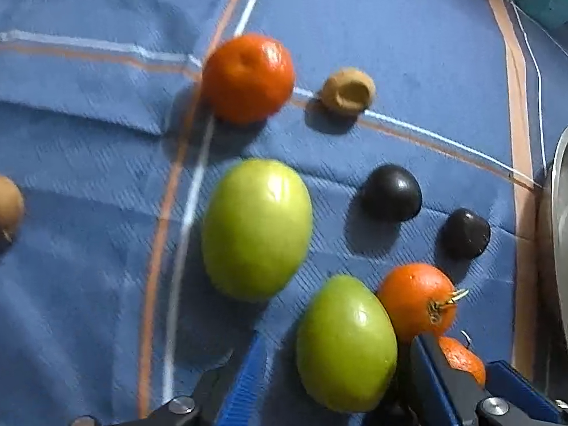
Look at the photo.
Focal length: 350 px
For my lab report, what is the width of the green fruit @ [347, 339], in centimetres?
3.9 cm
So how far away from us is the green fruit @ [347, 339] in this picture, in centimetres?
11.9 cm
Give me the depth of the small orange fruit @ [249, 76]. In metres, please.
0.119 m
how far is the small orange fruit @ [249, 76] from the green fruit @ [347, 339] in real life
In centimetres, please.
10.3 cm
